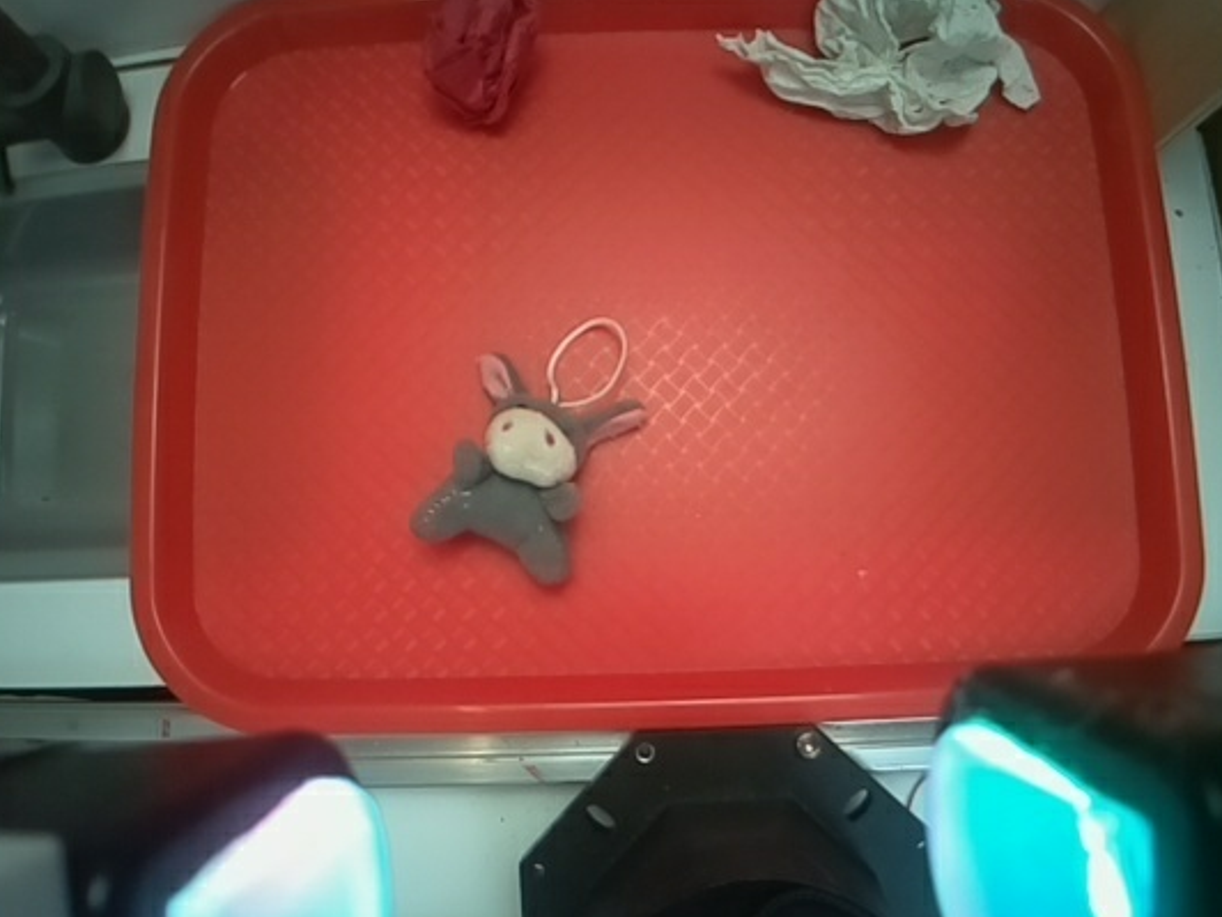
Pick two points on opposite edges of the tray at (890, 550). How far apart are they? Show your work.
True size ≈ 40.9 cm
Opposite edges: (139, 362), (1180, 337)
Size in the image = sqrt((1180 - 139)^2 + (362 - 337)^2) = 1041 px
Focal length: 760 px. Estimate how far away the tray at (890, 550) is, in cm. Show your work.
Distance = focal length * true size / size in the image = 760 * 40.9 / 1041 = 29.9 cm
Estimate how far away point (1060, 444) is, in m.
0.295
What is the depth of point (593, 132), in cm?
30.7
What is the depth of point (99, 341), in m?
0.304
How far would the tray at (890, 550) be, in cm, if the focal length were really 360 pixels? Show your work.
Distance = focal length * true size / size in the image = 360 * 40.9 / 1041 = 14.1 cm
